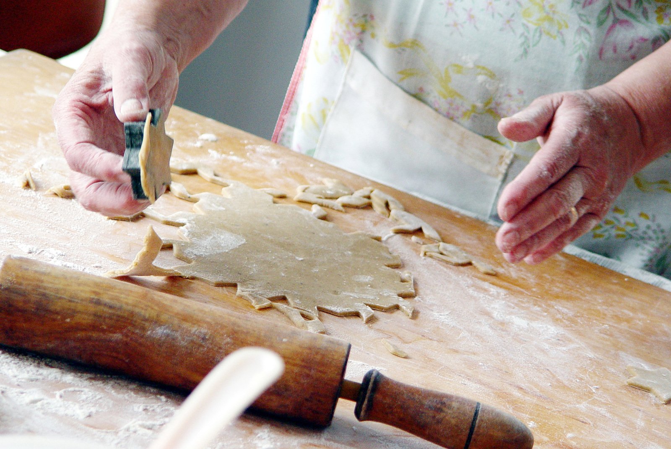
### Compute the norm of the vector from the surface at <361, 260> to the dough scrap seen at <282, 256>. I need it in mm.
Close to 81 millimetres.

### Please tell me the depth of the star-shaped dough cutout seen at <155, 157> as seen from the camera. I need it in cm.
It's about 72.0 centimetres away.

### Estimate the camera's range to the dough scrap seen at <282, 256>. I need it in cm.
The dough scrap seen at <282, 256> sits about 82.8 centimetres away.

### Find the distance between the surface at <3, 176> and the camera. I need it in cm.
That's 82.6 centimetres.

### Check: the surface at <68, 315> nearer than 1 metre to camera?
Yep.

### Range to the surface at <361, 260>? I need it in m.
Around 0.859 metres.

